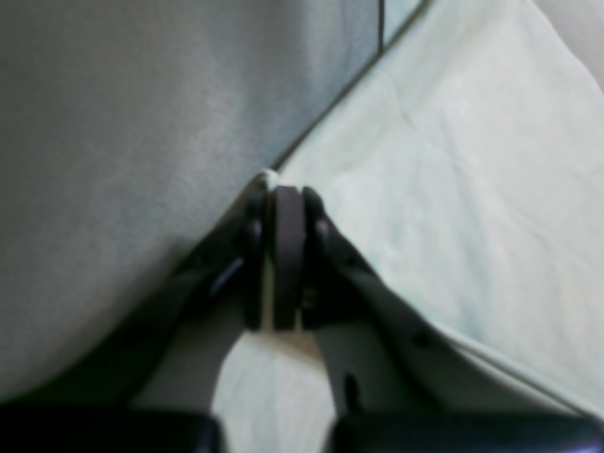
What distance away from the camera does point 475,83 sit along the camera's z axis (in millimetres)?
212

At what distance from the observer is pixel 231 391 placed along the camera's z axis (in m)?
0.159

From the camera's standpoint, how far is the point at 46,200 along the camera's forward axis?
0.132 m

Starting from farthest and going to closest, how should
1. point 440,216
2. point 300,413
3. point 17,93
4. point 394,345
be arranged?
1. point 440,216
2. point 300,413
3. point 17,93
4. point 394,345

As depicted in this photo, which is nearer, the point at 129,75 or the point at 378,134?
the point at 129,75

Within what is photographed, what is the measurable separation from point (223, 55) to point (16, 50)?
0.276ft

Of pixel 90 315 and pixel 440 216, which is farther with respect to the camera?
pixel 440 216

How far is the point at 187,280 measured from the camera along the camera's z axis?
76 millimetres

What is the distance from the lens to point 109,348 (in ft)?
0.187

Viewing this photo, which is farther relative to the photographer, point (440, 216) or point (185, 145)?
point (440, 216)

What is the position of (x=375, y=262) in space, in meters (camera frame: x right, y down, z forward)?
(0.038, 0.019, 0.185)

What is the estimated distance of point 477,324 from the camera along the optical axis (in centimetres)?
21.0

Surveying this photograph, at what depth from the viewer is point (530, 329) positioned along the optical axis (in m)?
0.224

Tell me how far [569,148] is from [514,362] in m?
0.145

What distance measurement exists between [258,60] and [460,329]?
0.608ft

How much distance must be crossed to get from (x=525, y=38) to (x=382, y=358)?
0.819 ft

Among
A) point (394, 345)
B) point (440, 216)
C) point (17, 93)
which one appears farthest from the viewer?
point (440, 216)

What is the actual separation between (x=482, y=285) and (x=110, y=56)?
0.229 m

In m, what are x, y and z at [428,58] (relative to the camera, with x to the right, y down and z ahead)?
(0.071, -0.095, 0.200)

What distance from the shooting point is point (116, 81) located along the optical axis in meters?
0.142

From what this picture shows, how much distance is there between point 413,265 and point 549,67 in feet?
0.540

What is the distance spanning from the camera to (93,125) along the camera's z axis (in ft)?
0.455

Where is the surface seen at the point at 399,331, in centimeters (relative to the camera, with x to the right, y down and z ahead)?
(1.8, 2.0, 6.6)
